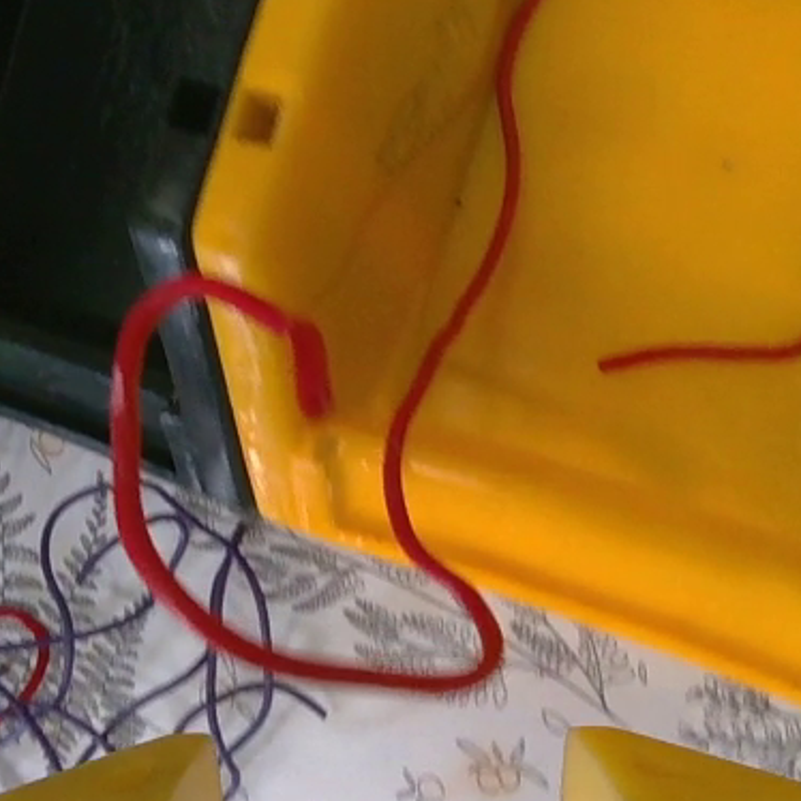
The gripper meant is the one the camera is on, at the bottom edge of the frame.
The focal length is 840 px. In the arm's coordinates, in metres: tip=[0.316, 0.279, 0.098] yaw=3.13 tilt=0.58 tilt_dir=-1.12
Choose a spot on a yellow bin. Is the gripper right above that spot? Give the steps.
Yellow bin: pixel (718, 195)
Spot straight below the gripper: (499, 649)
Offset right in the image ≈ 0.046 m
Offset up in the image ≈ 0.089 m
Image right, in the arm's axes = (cos(yaw), sin(yaw)) = (cos(3.13), sin(3.13)) = (-1.000, 0.012)
Image up, in the arm's axes = (-sin(yaw), cos(yaw)) = (-0.012, -1.000)
Move = offset right × image right + offset up × image up = 0.046 × (-1.000, 0.012) + 0.089 × (-0.012, -1.000) = (-0.047, -0.088) m
Target = tip + move = (0.316, 0.279) + (-0.047, -0.088) = (0.269, 0.191) m
Distance to move = √((-0.047)² + (-0.088)²) = 0.100 m
Lined up (within 0.02 m)? 0.100 ≥ 0.02, so no
